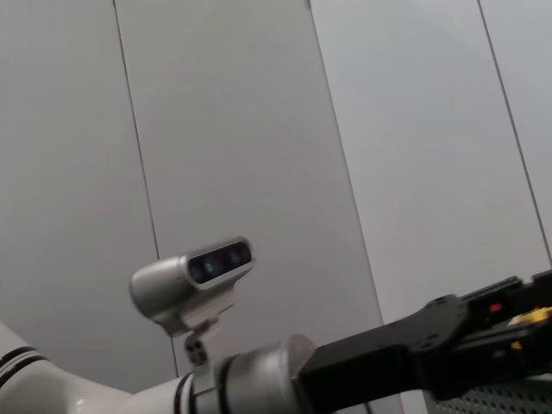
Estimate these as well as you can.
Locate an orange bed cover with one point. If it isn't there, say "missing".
missing
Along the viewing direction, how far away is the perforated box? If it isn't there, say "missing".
15.9 inches
